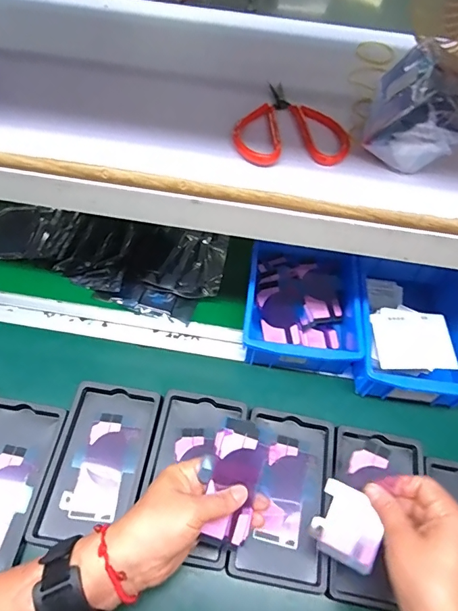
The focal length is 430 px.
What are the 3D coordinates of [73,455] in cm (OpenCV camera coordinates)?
(-16.1, 15.5, 44.4)

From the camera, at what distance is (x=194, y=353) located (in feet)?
1.739

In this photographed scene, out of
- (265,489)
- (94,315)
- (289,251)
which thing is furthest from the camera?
(289,251)

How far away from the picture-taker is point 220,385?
20.37 inches

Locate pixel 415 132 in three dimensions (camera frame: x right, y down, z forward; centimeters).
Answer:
(14.4, -13.4, 33.1)

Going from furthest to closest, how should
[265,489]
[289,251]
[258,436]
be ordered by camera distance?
[289,251] → [265,489] → [258,436]

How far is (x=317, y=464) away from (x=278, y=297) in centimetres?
20.4

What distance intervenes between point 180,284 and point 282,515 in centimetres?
29.0

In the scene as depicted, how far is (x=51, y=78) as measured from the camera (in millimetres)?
418

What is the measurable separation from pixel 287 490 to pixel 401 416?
154 millimetres

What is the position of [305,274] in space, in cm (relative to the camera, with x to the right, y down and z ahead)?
(10.2, -4.1, 56.7)

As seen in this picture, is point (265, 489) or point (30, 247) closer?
point (265, 489)

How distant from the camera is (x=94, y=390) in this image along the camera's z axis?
47.5 cm

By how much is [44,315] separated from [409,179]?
1.448 ft

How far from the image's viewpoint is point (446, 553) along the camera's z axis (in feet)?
1.030

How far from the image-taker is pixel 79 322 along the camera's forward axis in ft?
1.770

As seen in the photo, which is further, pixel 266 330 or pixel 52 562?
pixel 266 330

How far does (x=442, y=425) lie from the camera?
0.481 meters

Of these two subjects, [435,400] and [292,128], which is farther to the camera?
[435,400]

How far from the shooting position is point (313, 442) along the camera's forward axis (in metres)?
0.467

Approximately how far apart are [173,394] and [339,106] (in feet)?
1.131

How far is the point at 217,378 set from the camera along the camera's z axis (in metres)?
0.520

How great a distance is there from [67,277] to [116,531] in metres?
0.341
